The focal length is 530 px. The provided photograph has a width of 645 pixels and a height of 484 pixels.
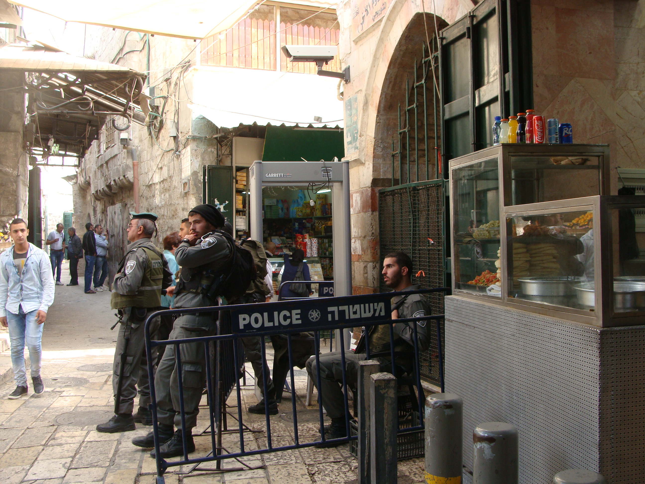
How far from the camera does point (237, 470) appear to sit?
11.7ft

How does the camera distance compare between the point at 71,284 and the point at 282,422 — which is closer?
the point at 282,422

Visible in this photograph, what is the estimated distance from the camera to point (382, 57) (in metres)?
6.61

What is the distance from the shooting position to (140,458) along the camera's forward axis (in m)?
3.91

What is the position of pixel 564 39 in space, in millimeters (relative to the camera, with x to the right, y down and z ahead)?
(1922, -1605, 4203)

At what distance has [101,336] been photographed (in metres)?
9.09

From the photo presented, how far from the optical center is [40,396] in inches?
219

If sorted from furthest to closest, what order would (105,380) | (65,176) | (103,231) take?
(65,176) → (103,231) → (105,380)

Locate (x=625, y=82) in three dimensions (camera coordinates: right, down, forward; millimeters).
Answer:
(2547, -1337, 4441)

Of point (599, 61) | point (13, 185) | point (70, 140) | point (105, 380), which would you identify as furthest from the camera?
point (70, 140)

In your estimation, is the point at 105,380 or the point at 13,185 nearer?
the point at 105,380

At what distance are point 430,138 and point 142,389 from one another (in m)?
4.31

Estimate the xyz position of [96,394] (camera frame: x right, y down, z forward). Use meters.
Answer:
(-2.42, 1.63, 5.65)

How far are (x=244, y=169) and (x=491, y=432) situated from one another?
31.5 feet

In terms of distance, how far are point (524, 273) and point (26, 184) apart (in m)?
9.30

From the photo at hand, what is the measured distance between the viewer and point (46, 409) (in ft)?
16.9

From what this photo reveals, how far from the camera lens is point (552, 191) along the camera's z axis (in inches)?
137

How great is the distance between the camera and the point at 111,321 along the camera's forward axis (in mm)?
10680

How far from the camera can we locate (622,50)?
4.41 metres

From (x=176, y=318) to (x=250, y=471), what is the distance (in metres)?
1.91

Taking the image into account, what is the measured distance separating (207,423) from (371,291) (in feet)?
9.97

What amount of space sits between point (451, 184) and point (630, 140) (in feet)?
6.27
